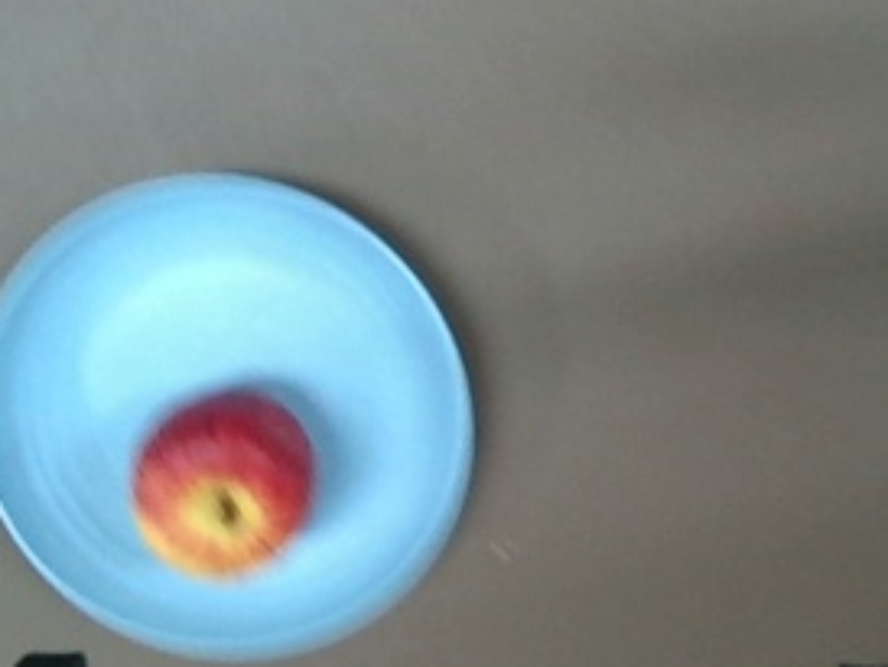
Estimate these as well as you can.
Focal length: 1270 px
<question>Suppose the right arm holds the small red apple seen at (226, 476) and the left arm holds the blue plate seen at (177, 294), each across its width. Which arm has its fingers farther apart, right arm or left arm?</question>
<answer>Left arm</answer>
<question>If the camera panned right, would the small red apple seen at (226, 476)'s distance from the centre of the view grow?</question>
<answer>Yes</answer>
